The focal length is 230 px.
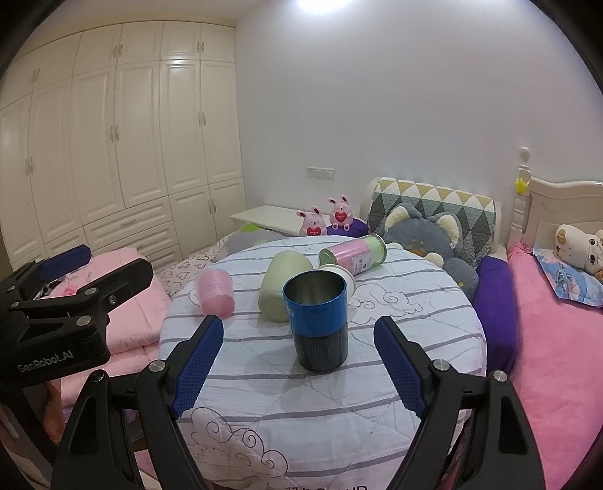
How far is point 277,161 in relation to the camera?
1.775 m

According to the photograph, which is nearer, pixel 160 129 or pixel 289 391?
pixel 289 391

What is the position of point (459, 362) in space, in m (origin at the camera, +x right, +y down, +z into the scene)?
(0.210, 0.136, 0.225)

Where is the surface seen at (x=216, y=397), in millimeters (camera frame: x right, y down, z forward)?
(-92, 159, 218)

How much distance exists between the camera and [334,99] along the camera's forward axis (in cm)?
122.8

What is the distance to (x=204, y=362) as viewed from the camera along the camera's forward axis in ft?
0.291

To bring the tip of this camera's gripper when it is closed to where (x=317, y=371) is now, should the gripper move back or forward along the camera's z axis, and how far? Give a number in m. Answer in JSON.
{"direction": "forward", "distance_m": 0.121}

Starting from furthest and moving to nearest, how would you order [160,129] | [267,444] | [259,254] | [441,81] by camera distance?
[160,129] → [441,81] → [259,254] → [267,444]

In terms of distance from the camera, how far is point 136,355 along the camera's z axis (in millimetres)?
565

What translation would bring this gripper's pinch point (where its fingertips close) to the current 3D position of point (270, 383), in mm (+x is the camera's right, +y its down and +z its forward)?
(-32, 109, 111)

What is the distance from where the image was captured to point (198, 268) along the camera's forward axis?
141.3cm

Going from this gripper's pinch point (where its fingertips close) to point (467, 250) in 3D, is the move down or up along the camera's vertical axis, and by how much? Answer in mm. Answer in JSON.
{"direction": "up", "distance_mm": 67}

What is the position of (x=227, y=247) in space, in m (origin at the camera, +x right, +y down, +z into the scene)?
(-0.454, -0.065, 1.465)

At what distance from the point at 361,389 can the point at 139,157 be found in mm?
1979

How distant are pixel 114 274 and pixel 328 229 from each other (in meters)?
1.017

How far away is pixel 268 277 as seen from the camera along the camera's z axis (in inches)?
13.77

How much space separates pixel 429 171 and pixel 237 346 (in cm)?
122.5

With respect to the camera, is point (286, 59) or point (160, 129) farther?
point (160, 129)

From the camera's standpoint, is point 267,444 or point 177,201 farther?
point 177,201

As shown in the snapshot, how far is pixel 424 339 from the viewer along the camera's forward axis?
27.5cm

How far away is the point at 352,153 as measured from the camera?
51.85 inches

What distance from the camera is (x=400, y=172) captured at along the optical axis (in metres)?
1.158

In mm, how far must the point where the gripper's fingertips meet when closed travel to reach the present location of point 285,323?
216

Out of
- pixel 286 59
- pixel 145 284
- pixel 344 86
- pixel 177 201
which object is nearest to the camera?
pixel 145 284

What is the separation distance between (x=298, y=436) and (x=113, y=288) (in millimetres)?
203

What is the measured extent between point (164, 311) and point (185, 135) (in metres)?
1.574

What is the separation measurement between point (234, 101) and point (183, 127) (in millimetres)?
590
